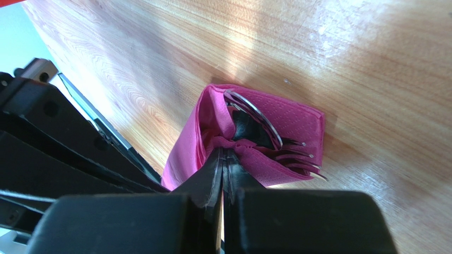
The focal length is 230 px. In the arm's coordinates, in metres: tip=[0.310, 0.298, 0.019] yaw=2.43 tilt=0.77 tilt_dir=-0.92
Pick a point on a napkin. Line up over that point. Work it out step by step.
Napkin: at (297, 121)
Where the gripper would land: (230, 145)
Error right in the picture ≈ 0.041 m
Error up in the picture ≈ 0.049 m
Picture right, in the arm's axes = (cos(yaw), sin(yaw)) = (cos(2.43), sin(2.43)) = (-0.757, 0.653)
Picture up, in the arm's axes = (-sin(yaw), cos(yaw)) = (-0.653, -0.757)
Move = error right · picture right + error up · picture up = 0.041 · (-0.757, 0.653) + 0.049 · (-0.653, -0.757) = (-0.063, -0.010) m
New position = tip + move = (0.310, 0.298) + (-0.063, -0.010) = (0.247, 0.288) m
Length of the move = √((-0.063)² + (-0.010)²) = 0.064 m
Lined up to begin with (within 0.02 m)? 0.064 ≥ 0.02, so no
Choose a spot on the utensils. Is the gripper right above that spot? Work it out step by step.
Utensils: at (298, 157)
Where the gripper would land: (230, 145)
Error right in the picture ≈ 0.046 m
Error up in the picture ≈ 0.028 m, after correcting for the viewing angle (in raw pixels, the point is below the landing spot)
Picture right, in the arm's axes = (cos(yaw), sin(yaw)) = (cos(2.43), sin(2.43)) = (-0.757, 0.653)
Picture up, in the arm's axes = (-sin(yaw), cos(yaw)) = (-0.653, -0.757)
Move = error right · picture right + error up · picture up = 0.046 · (-0.757, 0.653) + 0.028 · (-0.653, -0.757) = (-0.053, 0.009) m
New position = tip + move = (0.310, 0.298) + (-0.053, 0.009) = (0.257, 0.307) m
Length of the move = √((-0.053)² + 0.009²) = 0.054 m
Lined up (within 0.02 m)? 0.054 ≥ 0.02, so no
